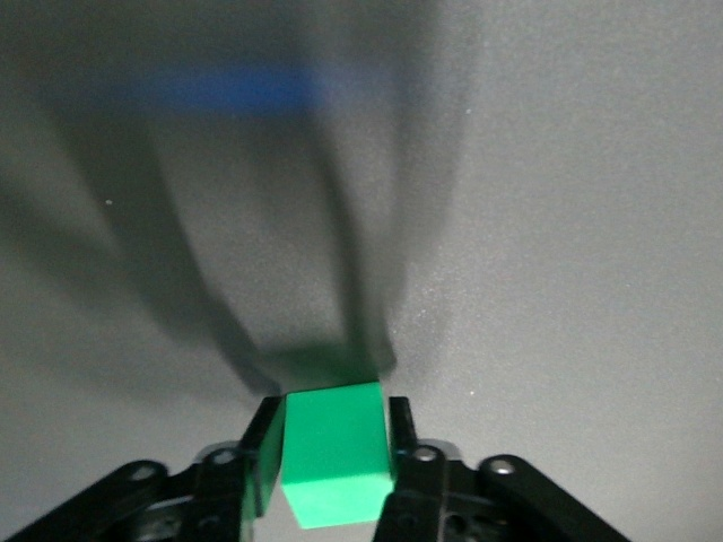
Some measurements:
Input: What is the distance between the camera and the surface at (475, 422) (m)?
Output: In this image, the depth of the surface at (475, 422) is roughly 0.182 m.
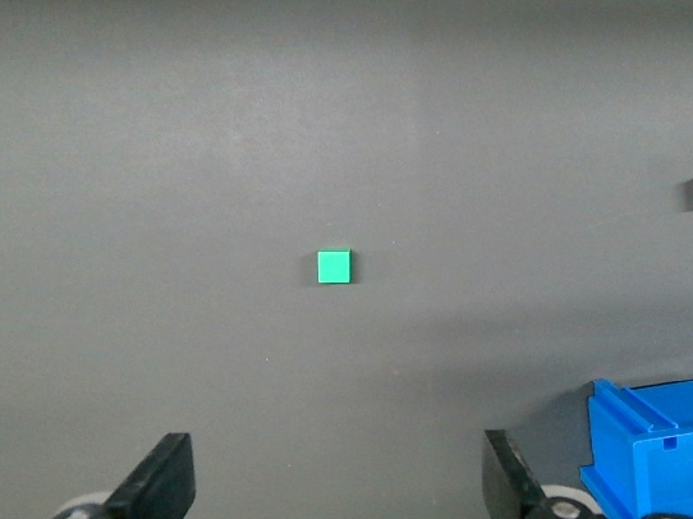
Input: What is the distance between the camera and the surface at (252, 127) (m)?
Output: In this image, the depth of the surface at (252, 127) is roughly 0.584 m.
